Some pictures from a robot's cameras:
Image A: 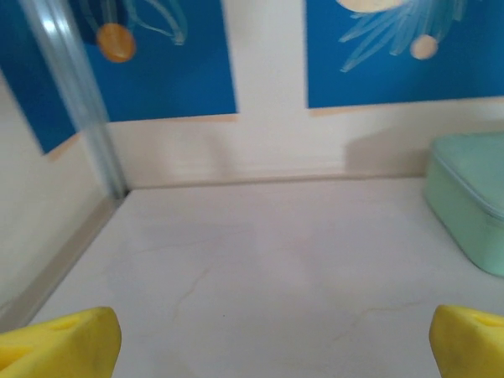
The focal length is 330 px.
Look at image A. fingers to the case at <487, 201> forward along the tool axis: 0.276m.
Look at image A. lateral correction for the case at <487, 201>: Right.
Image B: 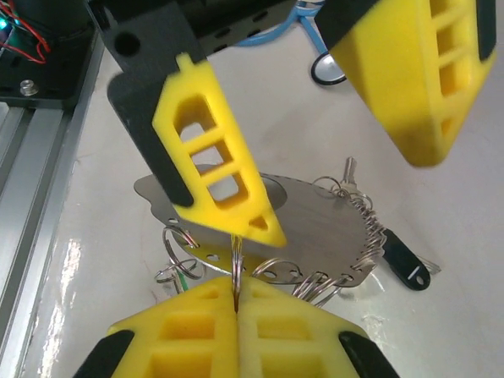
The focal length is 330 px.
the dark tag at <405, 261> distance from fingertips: 0.173m.
